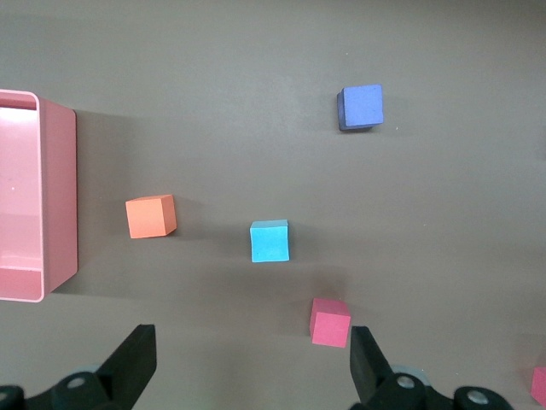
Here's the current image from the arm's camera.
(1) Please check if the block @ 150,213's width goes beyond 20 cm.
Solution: No.
